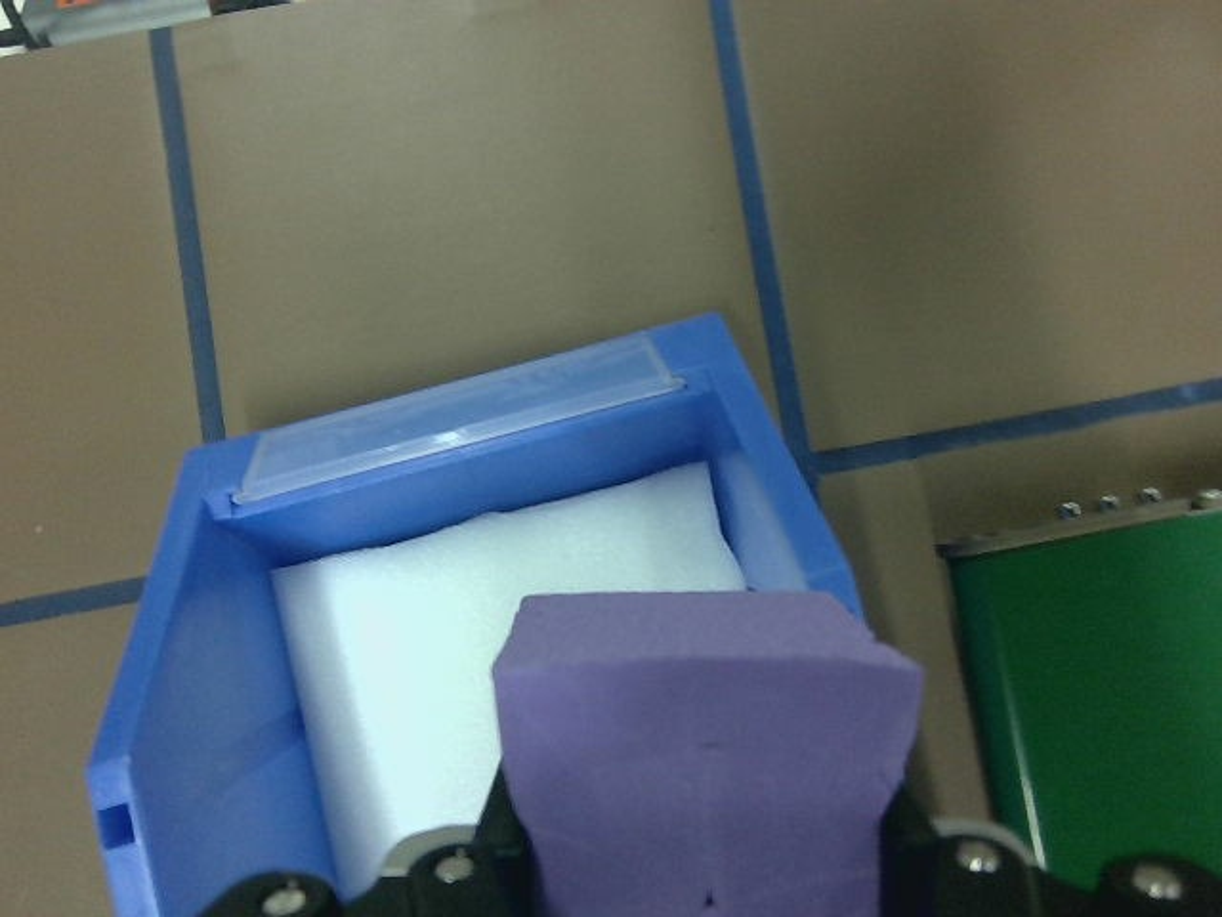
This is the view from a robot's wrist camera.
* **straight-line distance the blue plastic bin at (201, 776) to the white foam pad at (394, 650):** 0.084m
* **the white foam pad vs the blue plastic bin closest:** The blue plastic bin
